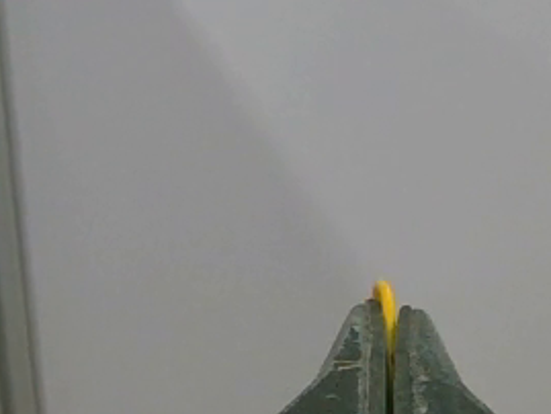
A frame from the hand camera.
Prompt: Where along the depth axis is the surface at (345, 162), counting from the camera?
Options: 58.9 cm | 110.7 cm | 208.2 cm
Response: 58.9 cm

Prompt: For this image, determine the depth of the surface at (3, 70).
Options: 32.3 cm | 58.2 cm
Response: 58.2 cm

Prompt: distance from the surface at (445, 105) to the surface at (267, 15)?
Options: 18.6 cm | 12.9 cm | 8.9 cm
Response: 12.9 cm

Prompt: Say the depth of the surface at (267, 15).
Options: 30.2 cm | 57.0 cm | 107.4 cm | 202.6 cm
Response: 57.0 cm

